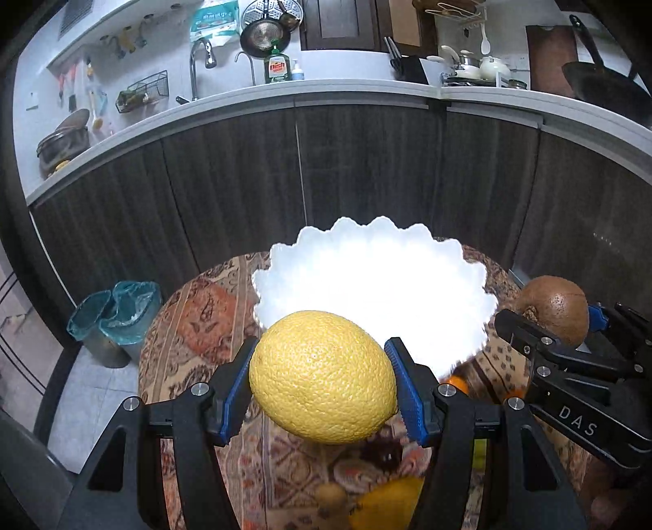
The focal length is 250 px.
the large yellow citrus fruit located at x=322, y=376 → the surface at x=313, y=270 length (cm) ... 28.7
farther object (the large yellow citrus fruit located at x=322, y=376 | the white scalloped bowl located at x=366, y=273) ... white scalloped bowl
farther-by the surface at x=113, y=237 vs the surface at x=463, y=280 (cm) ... 38.1
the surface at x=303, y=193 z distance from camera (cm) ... 71.0
